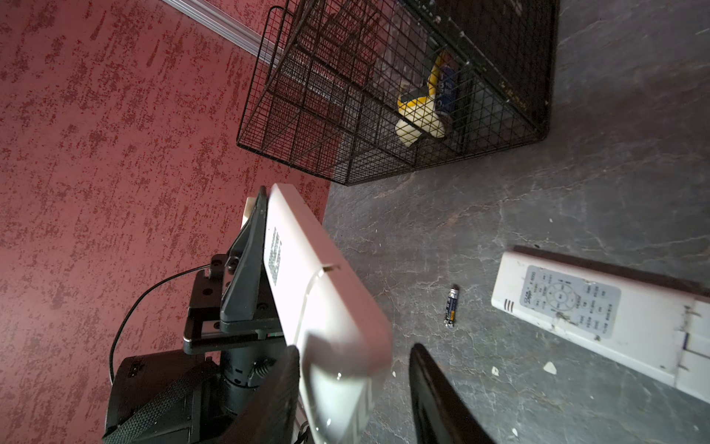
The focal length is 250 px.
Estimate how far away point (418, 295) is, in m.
0.344
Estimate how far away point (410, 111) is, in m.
0.346
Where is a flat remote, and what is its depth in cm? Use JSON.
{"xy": [576, 308], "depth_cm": 19.4}
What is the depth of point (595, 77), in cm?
23.6
